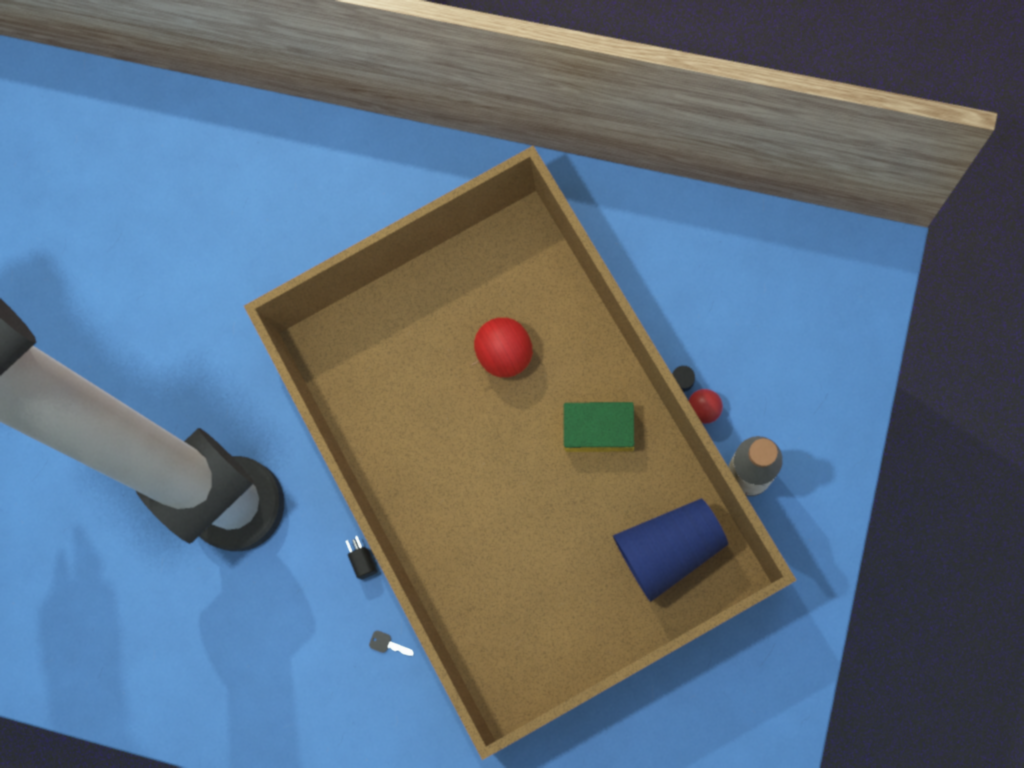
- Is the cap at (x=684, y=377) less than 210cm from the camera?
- Yes.
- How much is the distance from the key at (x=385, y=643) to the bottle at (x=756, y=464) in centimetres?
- Around 50cm.
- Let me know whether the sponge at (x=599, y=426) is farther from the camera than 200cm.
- No.
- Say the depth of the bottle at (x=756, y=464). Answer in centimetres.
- Around 145cm.
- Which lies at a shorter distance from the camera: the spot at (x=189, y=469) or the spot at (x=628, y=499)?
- The spot at (x=189, y=469).
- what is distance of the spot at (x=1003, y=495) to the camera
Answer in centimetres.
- Around 238cm.
